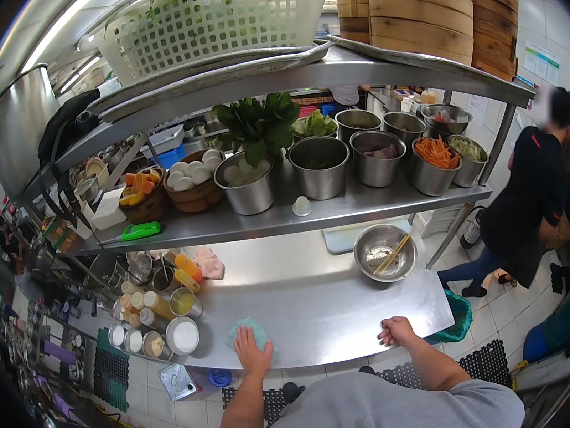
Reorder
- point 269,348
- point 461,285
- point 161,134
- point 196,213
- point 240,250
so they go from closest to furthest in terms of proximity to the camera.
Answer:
point 196,213
point 269,348
point 240,250
point 461,285
point 161,134

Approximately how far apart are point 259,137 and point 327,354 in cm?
68.8

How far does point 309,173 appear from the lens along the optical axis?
42.6 cm

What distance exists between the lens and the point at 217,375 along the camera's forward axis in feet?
3.41

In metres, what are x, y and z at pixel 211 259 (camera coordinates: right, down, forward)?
(-0.323, 0.202, 0.913)

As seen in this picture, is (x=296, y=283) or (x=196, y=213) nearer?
(x=196, y=213)

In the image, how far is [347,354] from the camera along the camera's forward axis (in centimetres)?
61.6

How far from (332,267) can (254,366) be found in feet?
1.60

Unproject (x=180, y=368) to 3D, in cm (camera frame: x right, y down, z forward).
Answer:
(-65.1, 94.7, 98.2)

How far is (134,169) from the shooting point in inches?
108.86

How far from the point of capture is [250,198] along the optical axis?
1.429ft

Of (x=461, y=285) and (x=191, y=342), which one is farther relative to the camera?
(x=461, y=285)

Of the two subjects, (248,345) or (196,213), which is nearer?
(196,213)

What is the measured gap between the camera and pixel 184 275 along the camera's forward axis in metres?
0.76

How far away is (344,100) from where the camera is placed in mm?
2082

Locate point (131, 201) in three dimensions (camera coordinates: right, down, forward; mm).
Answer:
(-372, -28, 436)

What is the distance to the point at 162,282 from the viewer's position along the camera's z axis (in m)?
0.84

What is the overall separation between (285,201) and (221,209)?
156 mm

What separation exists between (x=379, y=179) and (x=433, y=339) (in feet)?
3.44

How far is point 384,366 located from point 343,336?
0.87m

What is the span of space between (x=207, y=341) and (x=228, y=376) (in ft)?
2.10

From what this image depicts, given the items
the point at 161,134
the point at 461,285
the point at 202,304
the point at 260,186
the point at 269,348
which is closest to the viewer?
the point at 260,186

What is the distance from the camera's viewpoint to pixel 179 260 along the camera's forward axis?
777 millimetres
